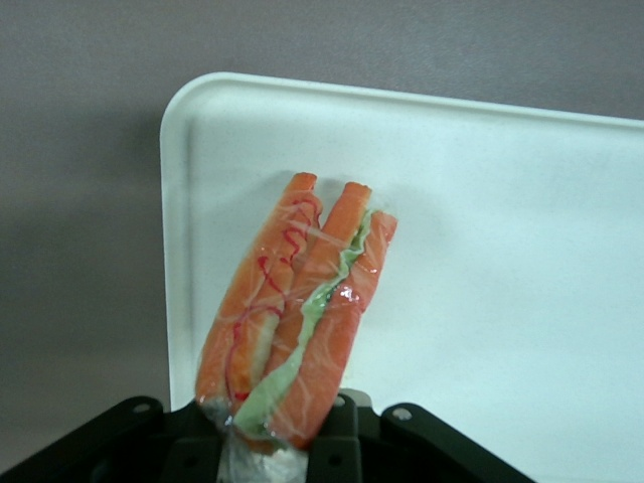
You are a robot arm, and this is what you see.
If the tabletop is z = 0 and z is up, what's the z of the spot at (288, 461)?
about 140 millimetres
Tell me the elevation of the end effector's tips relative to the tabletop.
about 77 millimetres
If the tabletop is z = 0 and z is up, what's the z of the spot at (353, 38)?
about 0 millimetres
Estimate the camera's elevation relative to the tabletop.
about 212 millimetres
